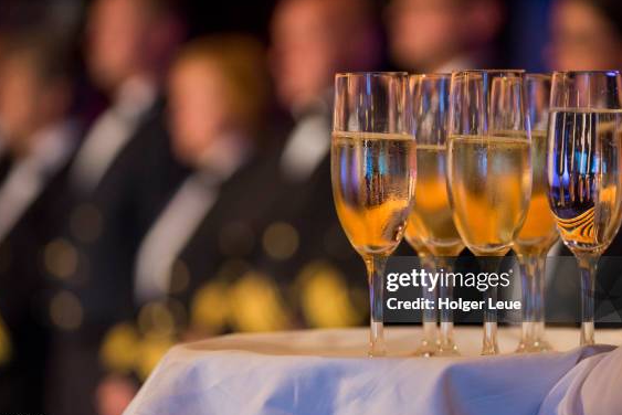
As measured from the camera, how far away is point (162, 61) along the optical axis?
9.15 metres

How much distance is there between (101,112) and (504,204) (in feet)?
25.5

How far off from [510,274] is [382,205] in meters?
0.20

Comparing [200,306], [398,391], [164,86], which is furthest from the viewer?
[164,86]

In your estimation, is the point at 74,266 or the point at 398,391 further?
the point at 74,266

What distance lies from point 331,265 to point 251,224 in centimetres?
53

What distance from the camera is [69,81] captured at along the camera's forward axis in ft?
31.1

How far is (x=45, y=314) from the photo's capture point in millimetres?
8726

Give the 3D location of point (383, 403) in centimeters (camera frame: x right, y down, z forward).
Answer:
(6, 15, 177)

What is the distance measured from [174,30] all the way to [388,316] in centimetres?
705

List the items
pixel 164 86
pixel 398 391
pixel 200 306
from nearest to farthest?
pixel 398 391 → pixel 200 306 → pixel 164 86

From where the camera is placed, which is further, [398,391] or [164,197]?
[164,197]

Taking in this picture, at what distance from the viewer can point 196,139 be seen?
832 cm

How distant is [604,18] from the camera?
17.7 ft

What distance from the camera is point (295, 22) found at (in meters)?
7.62

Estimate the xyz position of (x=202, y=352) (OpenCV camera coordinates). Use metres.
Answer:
(-0.09, 0.12, 1.98)

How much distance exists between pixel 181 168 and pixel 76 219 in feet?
1.46

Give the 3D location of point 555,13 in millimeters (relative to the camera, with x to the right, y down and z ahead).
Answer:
(752, -598, 7122)

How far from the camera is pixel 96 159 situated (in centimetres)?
908

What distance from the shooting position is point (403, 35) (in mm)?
7048

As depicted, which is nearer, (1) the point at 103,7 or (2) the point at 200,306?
(2) the point at 200,306

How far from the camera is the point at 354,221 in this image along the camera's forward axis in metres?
1.94

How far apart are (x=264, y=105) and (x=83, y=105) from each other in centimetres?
138
